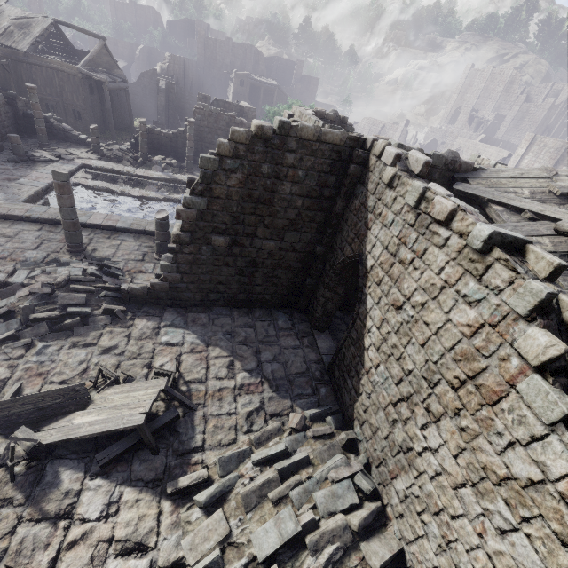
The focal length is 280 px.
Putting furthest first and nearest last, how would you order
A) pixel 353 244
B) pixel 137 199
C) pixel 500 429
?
1. pixel 137 199
2. pixel 353 244
3. pixel 500 429

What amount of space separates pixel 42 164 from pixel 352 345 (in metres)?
22.9

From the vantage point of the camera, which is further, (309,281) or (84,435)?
(309,281)

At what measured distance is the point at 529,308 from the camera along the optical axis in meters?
3.83

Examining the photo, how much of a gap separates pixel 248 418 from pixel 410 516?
170 inches

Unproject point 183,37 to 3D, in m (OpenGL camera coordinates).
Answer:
(-27.13, 66.34, -76.50)

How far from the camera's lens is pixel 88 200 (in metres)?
16.7

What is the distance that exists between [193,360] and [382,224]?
23.1 ft

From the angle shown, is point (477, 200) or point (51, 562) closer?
point (51, 562)

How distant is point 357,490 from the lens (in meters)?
6.37

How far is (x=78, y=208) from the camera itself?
15.7m

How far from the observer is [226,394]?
8.44 m

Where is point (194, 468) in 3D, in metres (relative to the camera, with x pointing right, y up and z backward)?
(-2.12, -4.38, -6.76)

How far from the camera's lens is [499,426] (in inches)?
160

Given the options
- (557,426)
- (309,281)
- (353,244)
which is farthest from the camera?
(309,281)

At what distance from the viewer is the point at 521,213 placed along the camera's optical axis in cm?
823

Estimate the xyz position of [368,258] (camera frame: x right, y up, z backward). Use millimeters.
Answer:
(2300, 686, -7707)

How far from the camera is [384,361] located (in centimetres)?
679

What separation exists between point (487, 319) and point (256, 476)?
5723 mm

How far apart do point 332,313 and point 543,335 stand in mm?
7212

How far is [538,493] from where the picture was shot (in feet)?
11.7

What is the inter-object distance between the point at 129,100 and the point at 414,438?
4050 cm

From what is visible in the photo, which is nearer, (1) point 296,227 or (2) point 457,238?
(2) point 457,238
